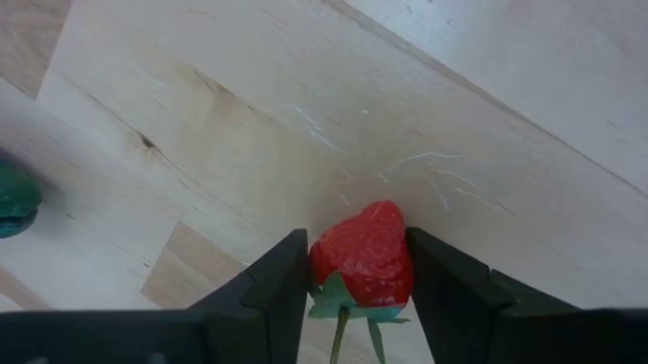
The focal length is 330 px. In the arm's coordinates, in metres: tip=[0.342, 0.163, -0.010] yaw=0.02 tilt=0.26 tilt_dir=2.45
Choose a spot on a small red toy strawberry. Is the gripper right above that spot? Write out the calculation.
Small red toy strawberry: at (360, 262)
Going straight down, the gripper lands at: (356, 239)
Error right in the image ~ 0.003 m
Error up in the image ~ 0.001 m
Image right, in the arm's axes = (cos(yaw), sin(yaw)) = (cos(0.02), sin(0.02)) = (1.000, 0.020)
Image up, in the arm's axes = (-sin(yaw), cos(yaw)) = (-0.020, 1.000)
Move = error right * image right + error up * image up = 0.003 * (1.000, 0.020) + 0.001 * (-0.020, 1.000) = (0.003, 0.001) m
New position = tip + move = (0.342, 0.163) + (0.003, 0.001) = (0.345, 0.164) m
Length of the move = sqrt(0.003**2 + 0.001**2) = 0.003 m
Lined up (within 0.02 m)? 0.003 < 0.02, so yes
